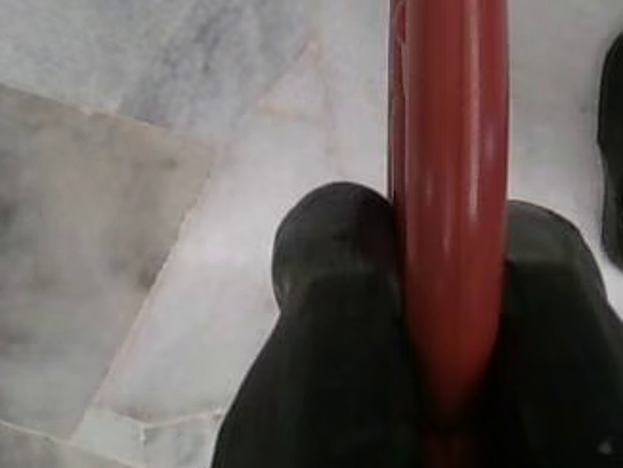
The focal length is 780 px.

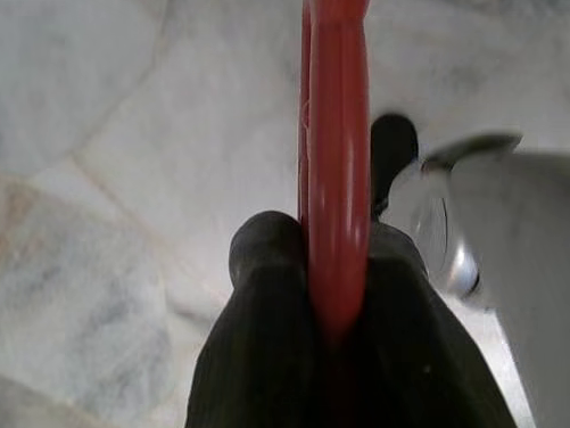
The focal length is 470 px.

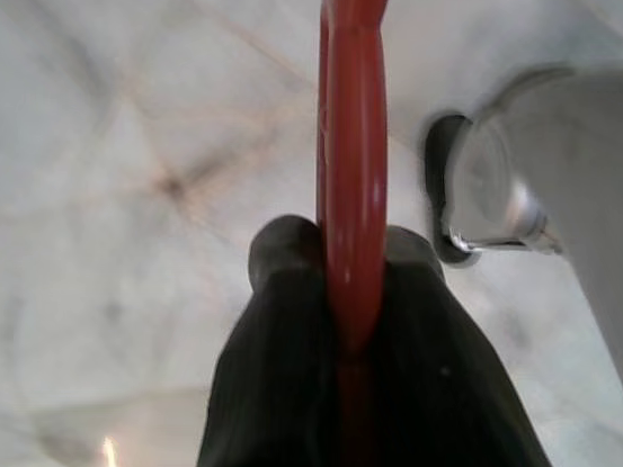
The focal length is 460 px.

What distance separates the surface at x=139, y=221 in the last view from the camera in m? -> 0.659 metres
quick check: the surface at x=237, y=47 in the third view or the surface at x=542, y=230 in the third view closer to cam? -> the surface at x=542, y=230 in the third view
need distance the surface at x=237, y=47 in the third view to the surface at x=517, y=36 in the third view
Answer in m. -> 0.342 metres
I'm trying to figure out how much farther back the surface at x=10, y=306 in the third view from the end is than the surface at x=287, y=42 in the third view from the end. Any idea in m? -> 0.105 metres
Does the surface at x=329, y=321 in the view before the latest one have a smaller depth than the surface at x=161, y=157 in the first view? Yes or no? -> yes
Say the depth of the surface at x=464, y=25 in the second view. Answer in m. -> 0.568 metres
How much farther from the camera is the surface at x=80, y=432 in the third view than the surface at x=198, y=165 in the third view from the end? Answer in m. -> 0.168 metres
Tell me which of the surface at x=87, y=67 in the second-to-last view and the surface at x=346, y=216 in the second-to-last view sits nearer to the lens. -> the surface at x=346, y=216 in the second-to-last view
